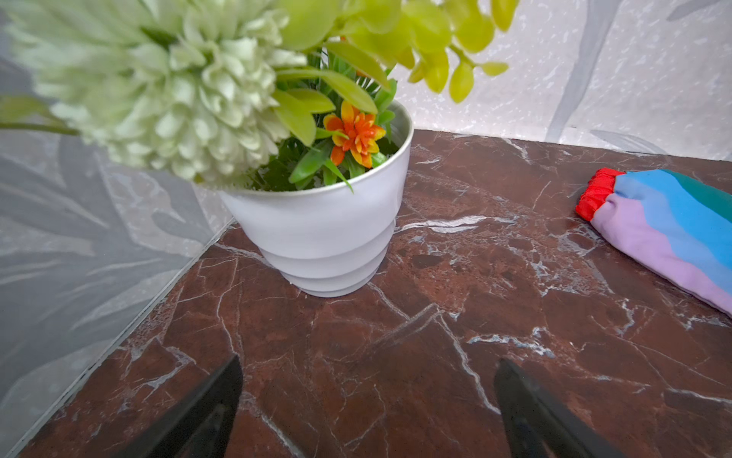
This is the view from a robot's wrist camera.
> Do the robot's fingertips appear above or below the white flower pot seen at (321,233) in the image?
Below.
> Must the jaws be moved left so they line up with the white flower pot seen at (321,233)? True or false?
True.
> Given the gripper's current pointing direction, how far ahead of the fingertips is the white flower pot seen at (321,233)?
About 6 centimeters.
